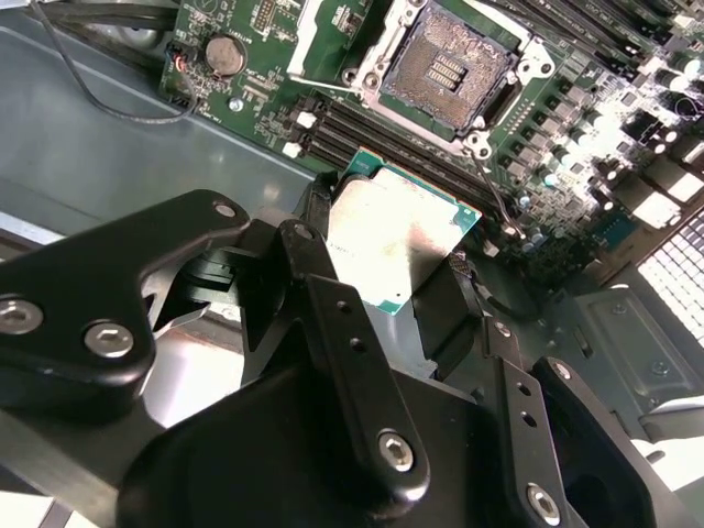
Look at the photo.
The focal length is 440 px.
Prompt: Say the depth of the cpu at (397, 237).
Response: About 15.3 cm from the camera.

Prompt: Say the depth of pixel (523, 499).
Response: About 6.8 cm from the camera.

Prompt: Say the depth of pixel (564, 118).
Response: About 24.9 cm from the camera.

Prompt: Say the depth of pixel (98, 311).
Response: About 6.6 cm from the camera.

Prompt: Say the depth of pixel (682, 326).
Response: About 23.0 cm from the camera.

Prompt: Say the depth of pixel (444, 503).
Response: About 6.9 cm from the camera.

